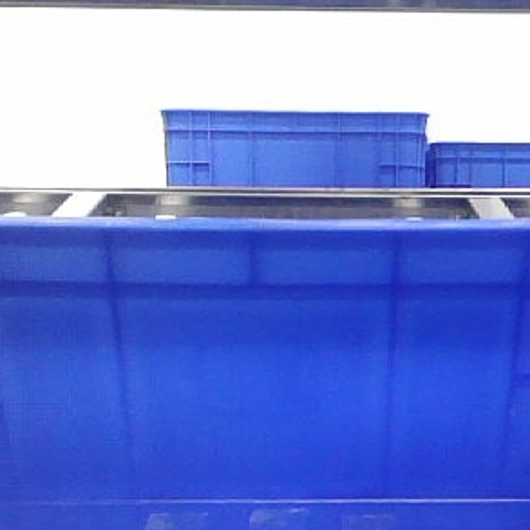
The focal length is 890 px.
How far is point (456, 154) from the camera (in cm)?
171.1
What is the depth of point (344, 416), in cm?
46.9
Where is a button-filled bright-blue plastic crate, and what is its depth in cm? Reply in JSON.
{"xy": [216, 149], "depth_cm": 141.6}
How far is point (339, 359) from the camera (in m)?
0.454
